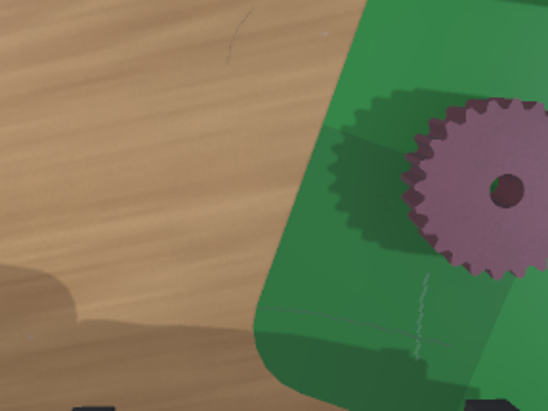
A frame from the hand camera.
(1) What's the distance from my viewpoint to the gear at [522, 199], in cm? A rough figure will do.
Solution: Along the camera's viewing axis, the gear at [522, 199] is 14 cm out.
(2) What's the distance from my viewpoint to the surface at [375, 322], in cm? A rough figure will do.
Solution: Along the camera's viewing axis, the surface at [375, 322] is 16 cm out.
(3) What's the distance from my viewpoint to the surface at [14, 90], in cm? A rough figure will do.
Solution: Along the camera's viewing axis, the surface at [14, 90] is 15 cm out.
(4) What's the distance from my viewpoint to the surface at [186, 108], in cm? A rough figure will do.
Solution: Along the camera's viewing axis, the surface at [186, 108] is 15 cm out.
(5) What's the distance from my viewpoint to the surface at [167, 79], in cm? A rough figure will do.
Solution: Along the camera's viewing axis, the surface at [167, 79] is 15 cm out.
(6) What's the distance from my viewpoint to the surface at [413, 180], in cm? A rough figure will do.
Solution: Along the camera's viewing axis, the surface at [413, 180] is 14 cm out.
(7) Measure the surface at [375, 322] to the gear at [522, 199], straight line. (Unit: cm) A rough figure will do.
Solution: The distance from the surface at [375, 322] to the gear at [522, 199] is 4 cm.
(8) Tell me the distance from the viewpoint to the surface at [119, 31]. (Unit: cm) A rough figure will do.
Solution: The surface at [119, 31] appears at a camera distance of 15 cm.
